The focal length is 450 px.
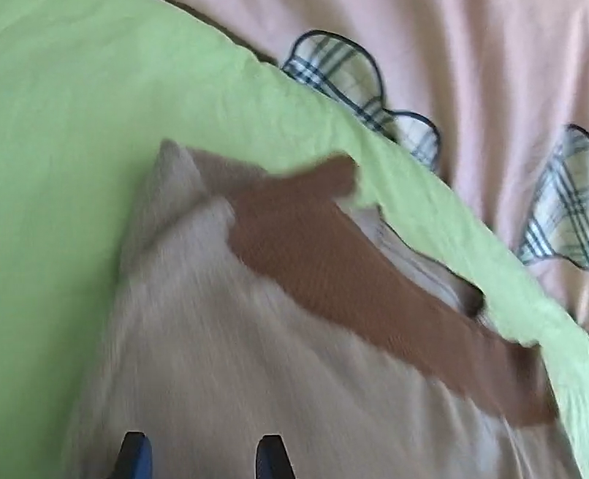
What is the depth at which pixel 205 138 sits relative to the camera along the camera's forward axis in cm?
27.4

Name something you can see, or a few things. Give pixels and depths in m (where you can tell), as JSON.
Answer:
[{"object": "brown band", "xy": [358, 271]}, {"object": "small beige garment", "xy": [249, 366], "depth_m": 0.169}]

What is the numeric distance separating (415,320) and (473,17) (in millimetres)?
292

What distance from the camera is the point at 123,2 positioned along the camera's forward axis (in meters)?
0.310

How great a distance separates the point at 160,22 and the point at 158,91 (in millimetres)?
95

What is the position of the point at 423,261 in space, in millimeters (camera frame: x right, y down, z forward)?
(107, 15, 364)

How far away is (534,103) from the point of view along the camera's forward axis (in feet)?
1.376

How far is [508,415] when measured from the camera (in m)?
0.331

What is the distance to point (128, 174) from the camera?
0.218m

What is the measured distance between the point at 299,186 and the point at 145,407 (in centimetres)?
14.0

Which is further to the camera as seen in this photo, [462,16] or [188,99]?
[462,16]

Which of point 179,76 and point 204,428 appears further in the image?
point 179,76

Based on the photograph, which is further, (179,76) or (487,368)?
(487,368)

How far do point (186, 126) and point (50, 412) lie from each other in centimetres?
19.1

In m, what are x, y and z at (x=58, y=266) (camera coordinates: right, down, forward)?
(-0.095, 0.008, 0.165)

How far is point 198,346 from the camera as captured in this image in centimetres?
15.9

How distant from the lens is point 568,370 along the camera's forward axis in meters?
0.539

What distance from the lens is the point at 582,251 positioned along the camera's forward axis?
1.755ft
